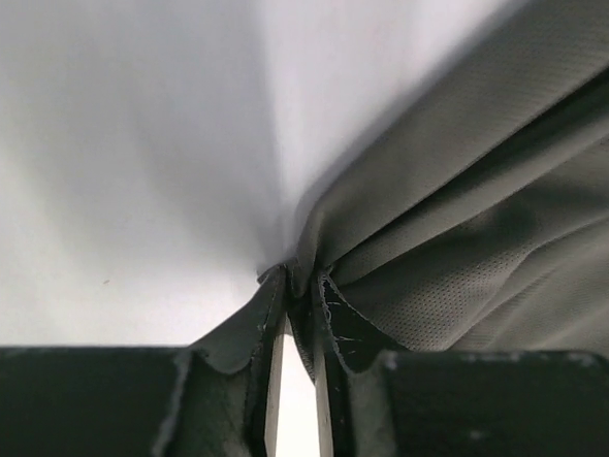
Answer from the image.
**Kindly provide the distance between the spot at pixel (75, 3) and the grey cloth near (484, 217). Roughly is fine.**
approx. 13cm

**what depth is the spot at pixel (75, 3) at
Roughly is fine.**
approx. 10cm

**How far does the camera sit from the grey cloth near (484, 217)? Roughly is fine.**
approx. 13cm

